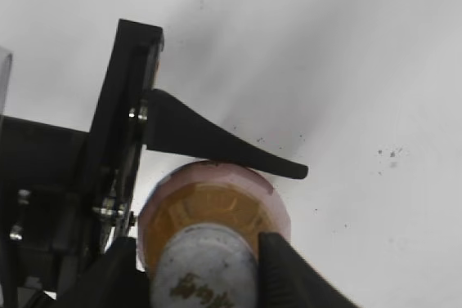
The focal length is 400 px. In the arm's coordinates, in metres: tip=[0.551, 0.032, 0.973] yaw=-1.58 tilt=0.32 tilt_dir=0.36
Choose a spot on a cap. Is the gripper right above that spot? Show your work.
Cap: pixel (202, 295)
Spot straight below the gripper: (198, 265)
Offset right in the picture: about 0.003 m
Offset up in the picture: about -0.001 m
Picture right, in the arm's axes = (cos(yaw), sin(yaw)) = (cos(-1.58), sin(-1.58)) = (-0.009, -1.000)
Picture up, in the arm's axes = (-sin(yaw), cos(yaw)) = (1.000, -0.009)
Move = offset right * picture right + offset up * picture up = 0.003 * (-0.009, -1.000) + (-0.001) * (1.000, -0.009) = (-0.001, -0.003) m
New position = tip + move = (0.551, 0.032) + (-0.001, -0.003) = (0.550, 0.029) m
Length of the move = sqrt((-0.001)^2 + (-0.003)^2) = 0.003 m
Lined up (within 0.02 m)? 0.003 < 0.02, so yes
